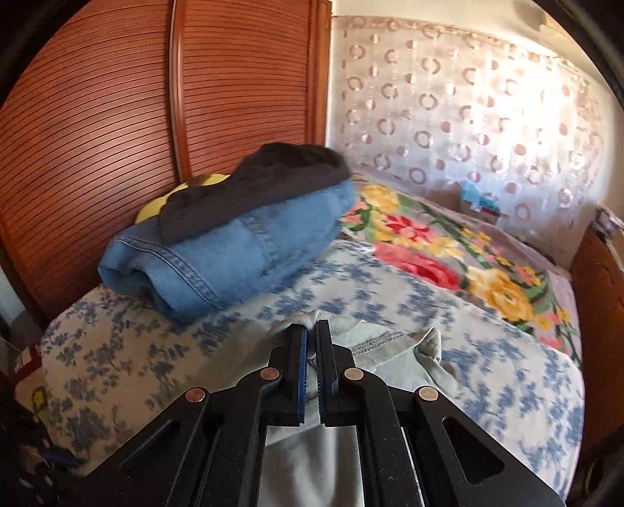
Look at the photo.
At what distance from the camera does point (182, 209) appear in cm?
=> around 19.1 cm
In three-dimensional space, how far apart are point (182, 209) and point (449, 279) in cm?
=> around 77.6 cm
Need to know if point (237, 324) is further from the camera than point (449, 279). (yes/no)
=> no
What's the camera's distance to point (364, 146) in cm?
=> around 186.4 cm
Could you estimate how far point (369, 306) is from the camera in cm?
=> around 26.3 cm
